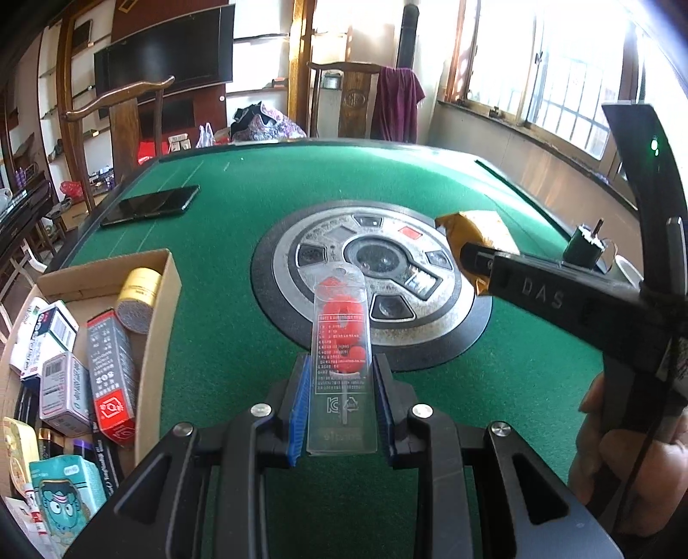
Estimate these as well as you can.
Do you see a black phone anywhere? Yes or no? Yes.
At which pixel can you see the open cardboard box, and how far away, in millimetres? (159, 327), 140 millimeters
